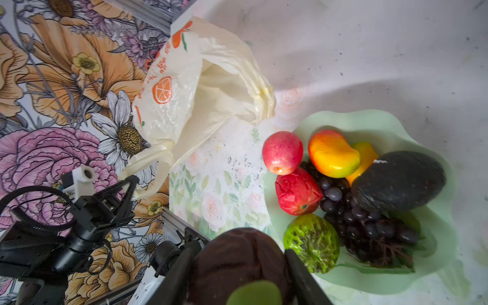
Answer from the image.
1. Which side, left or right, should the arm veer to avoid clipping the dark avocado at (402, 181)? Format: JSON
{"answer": "left"}
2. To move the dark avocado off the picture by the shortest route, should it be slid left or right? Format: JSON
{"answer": "right"}
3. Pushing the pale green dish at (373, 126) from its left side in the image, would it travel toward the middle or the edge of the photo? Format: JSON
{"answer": "the edge"}
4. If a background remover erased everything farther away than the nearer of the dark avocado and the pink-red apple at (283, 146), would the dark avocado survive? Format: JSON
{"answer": "yes"}
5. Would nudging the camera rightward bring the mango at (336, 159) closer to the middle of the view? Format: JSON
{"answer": "yes"}
